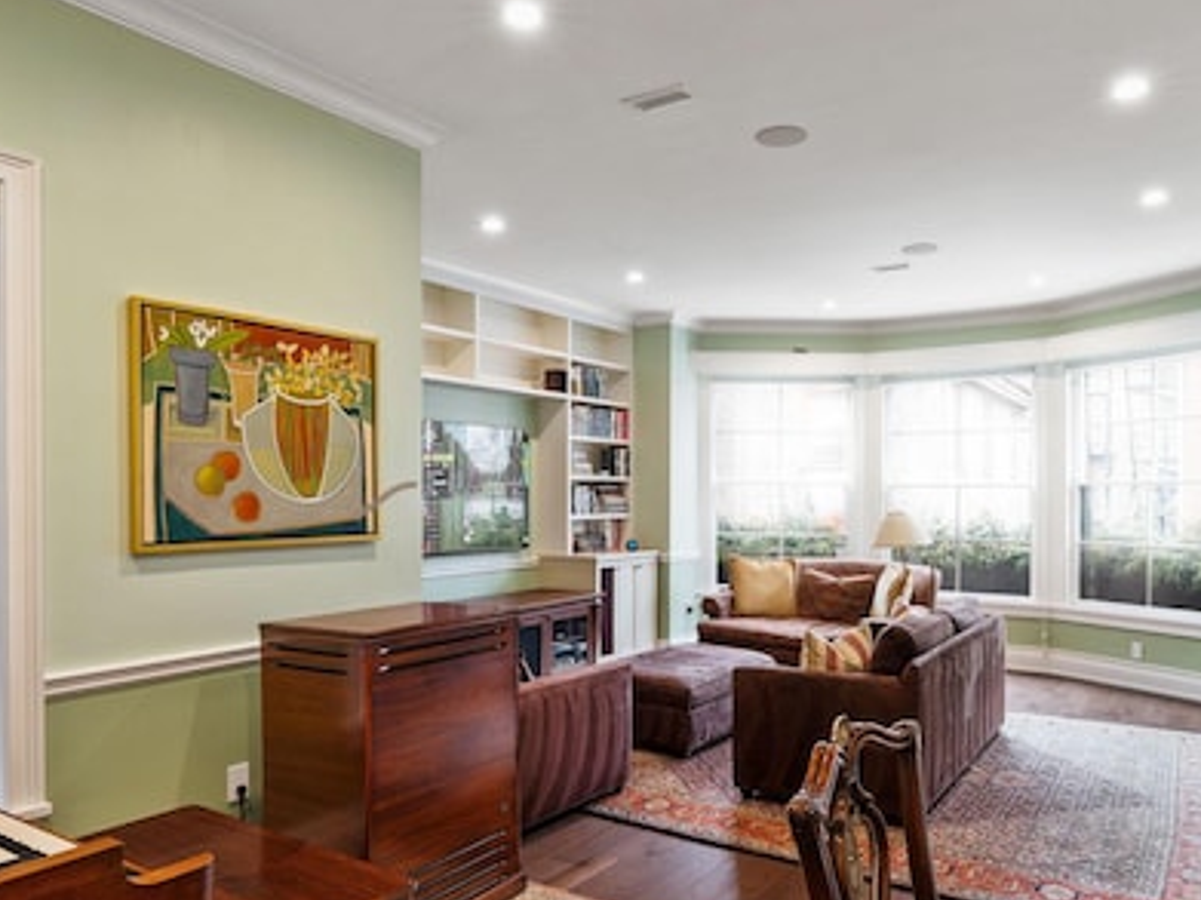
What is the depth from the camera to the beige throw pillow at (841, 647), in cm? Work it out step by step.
Edge pixels: (800, 647), (873, 647)
Real span parallel to the image plane ≈ 32.6 cm
Span in the image = 873 - 800 = 73 px
Focal length ≈ 900 px
Depth = focal length × real span / span in the image = 900 × 32.6 / 73 = 401.9 cm
